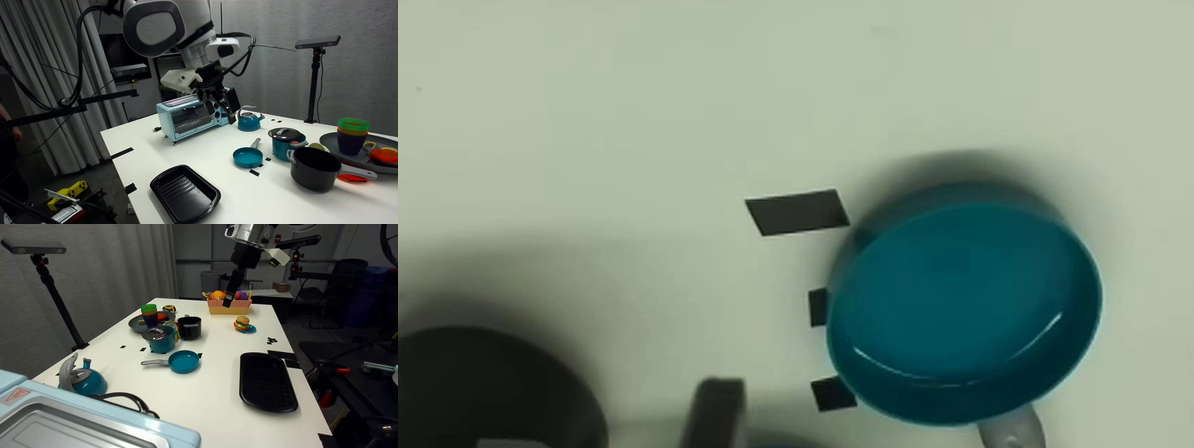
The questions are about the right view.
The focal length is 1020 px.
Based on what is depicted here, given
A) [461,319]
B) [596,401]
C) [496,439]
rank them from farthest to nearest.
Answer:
1. [596,401]
2. [461,319]
3. [496,439]

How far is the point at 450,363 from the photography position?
392mm

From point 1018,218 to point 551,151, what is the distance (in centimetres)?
18.8

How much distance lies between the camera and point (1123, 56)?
0.387 meters

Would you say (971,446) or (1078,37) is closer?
(1078,37)

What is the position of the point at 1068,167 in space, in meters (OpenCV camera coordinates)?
(0.110, -0.023, 0.410)

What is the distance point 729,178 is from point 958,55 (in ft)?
0.328

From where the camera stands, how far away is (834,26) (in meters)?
0.373

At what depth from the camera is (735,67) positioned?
0.379 m

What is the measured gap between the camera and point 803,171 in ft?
1.322

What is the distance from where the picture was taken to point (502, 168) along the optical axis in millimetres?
393

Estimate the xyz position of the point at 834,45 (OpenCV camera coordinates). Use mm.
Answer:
(14, -65, 377)

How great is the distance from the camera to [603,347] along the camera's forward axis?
440mm

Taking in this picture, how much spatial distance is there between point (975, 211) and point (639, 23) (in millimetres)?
152

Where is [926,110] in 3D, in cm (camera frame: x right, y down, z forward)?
(5.1, -4.3, 39.3)

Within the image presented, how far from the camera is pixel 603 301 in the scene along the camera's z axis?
42.8 centimetres

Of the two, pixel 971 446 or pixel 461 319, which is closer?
pixel 461 319

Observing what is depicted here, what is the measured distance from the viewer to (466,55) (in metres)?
0.369

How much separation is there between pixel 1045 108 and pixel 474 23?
0.700ft

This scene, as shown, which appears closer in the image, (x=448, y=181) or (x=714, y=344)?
(x=448, y=181)

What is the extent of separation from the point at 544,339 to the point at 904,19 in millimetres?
201

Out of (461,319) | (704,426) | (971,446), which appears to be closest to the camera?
(704,426)

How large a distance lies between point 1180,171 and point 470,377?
0.294m
